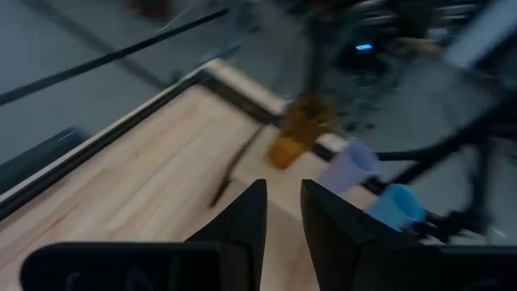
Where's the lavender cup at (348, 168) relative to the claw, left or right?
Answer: right
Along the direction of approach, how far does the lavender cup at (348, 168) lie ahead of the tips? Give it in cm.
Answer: 37.9
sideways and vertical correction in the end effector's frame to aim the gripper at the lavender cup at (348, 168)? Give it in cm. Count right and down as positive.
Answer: (16.4, 16.1)
